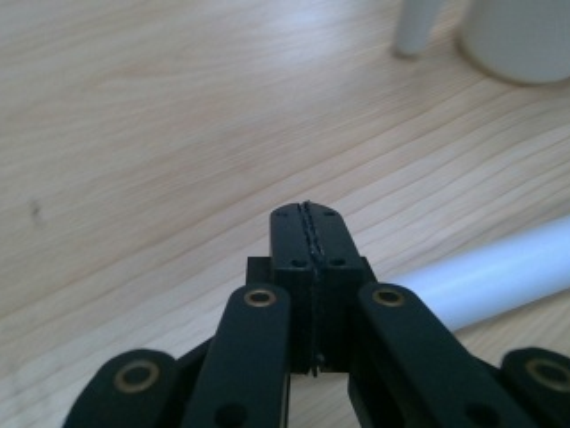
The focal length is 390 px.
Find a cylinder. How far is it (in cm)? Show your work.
Position in the image: (526, 263)
Edge pixels: (514, 235), (537, 299)
Span in the image = √((537 − 514)² + (299 − 235)²) = 68 px
Real span ≈ 2.5 cm
Depth = focal length × real span ÷ span in the image = 390 × 2.5 ÷ 68 = 14.3 cm
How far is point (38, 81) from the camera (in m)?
0.213
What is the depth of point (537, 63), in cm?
19.5
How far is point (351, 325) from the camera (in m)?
0.077
